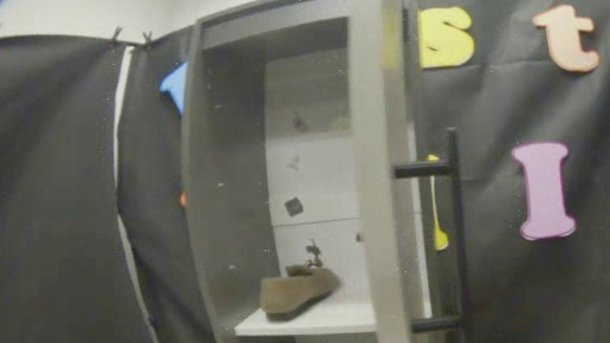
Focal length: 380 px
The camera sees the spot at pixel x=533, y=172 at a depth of 89.9 centimetres.
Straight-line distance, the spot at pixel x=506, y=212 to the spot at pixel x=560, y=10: 78.7 centimetres.
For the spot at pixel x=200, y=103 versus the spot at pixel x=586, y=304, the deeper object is the spot at pixel x=586, y=304.
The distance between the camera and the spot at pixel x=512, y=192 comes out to 91.6 centimetres.
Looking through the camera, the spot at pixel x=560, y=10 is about 91.6 centimetres away.
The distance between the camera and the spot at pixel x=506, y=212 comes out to 91.6 centimetres.
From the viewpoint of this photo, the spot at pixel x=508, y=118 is 94.0 centimetres away.
